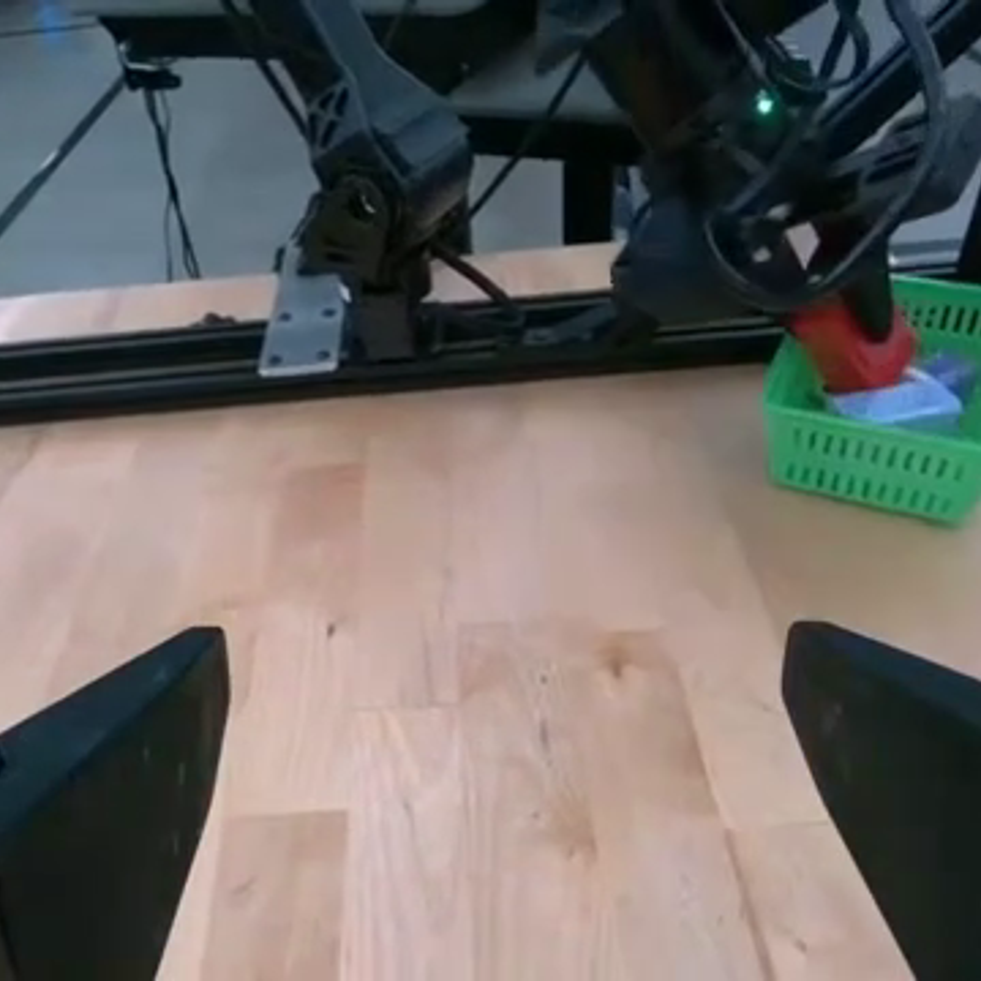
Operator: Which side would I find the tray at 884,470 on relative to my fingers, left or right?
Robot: Right
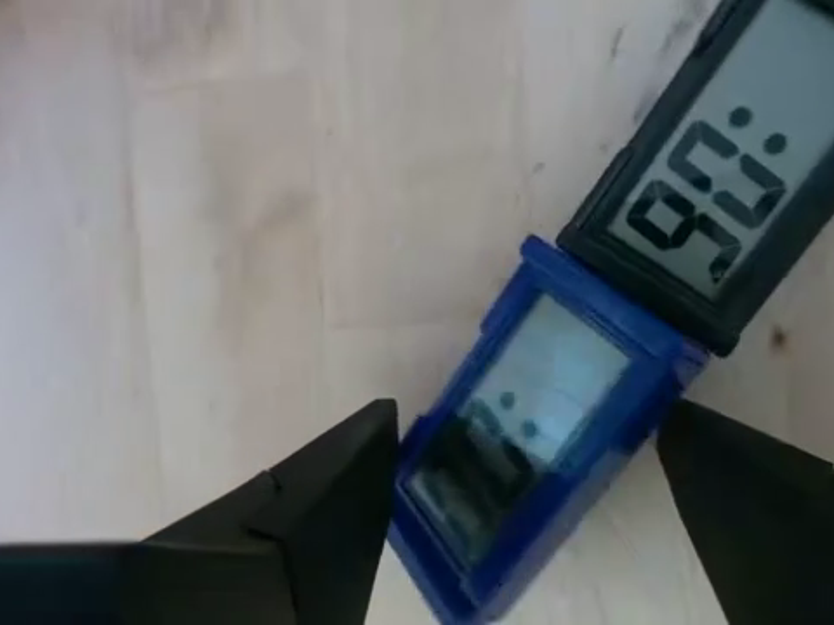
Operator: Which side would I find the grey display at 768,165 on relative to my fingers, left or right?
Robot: Right
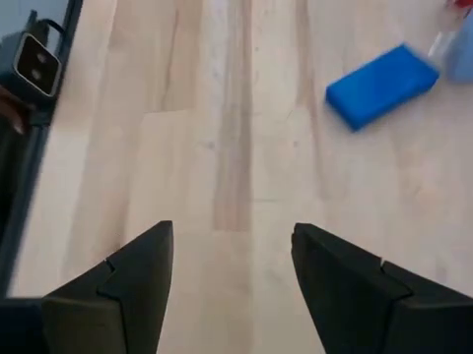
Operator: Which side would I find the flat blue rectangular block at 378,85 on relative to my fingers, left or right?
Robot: Right
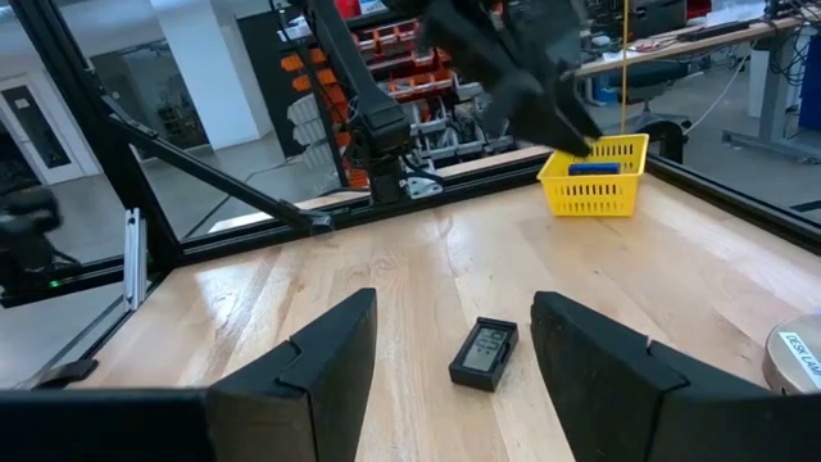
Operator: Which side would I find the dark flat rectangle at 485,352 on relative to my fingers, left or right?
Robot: Right
